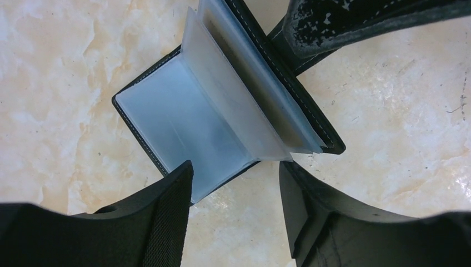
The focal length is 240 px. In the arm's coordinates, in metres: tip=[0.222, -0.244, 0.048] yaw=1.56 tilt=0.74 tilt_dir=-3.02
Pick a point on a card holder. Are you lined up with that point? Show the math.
Card holder: pixel (210, 110)
Where the gripper would land if lowered straight down: (243, 155)
Offset right in the picture ≈ -0.024 m
Offset up in the picture ≈ 0.033 m
Picture right, in the arm's axes = (cos(yaw), sin(yaw)) = (cos(1.56), sin(1.56)) = (0.011, 1.000)
Picture up, in the arm's axes = (-sin(yaw), cos(yaw)) = (-1.000, 0.011)
Move = offset right · picture right + offset up · picture up = -0.024 · (0.011, 1.000) + 0.033 · (-1.000, 0.011) = (-0.033, -0.024) m
Target = tip + move = (0.222, -0.244) + (-0.033, -0.024) = (0.189, -0.268) m
Distance to move = √((-0.033)² + (-0.024)²) = 0.041 m
Lined up (within 0.02 m)? 0.041 ≥ 0.02, so no
